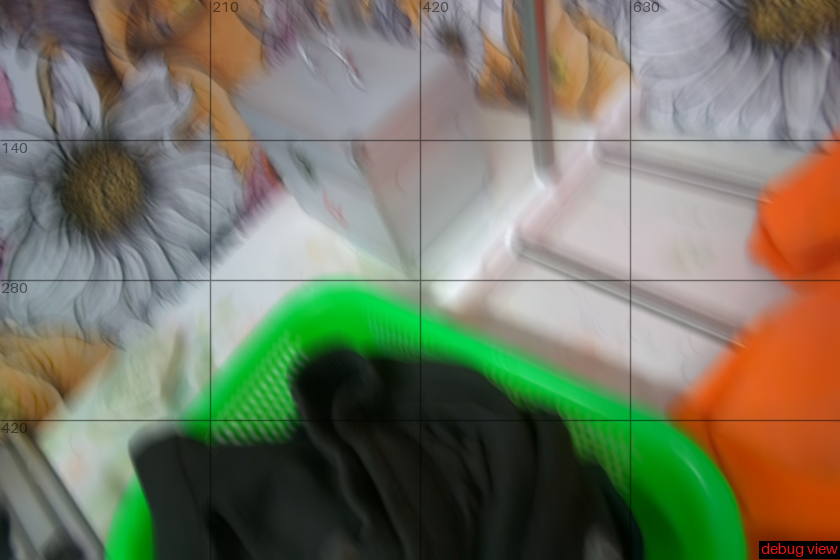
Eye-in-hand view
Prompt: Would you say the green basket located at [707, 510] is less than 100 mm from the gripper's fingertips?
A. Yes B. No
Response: B. No

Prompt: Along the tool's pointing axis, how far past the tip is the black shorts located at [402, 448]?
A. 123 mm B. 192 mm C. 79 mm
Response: A. 123 mm

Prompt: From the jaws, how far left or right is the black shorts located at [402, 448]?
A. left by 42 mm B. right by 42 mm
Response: A. left by 42 mm

